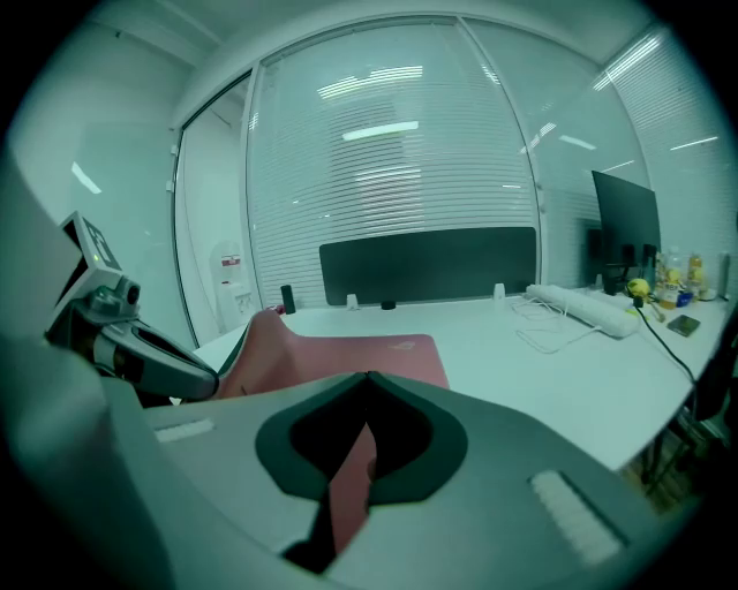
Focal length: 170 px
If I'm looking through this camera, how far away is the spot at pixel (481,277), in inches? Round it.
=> 21
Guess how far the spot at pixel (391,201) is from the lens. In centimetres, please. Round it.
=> 56
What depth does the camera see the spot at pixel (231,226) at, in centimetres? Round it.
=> 159
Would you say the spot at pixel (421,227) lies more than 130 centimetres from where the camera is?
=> Nope
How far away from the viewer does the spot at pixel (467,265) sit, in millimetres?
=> 528
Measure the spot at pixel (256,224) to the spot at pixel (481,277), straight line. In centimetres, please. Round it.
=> 93
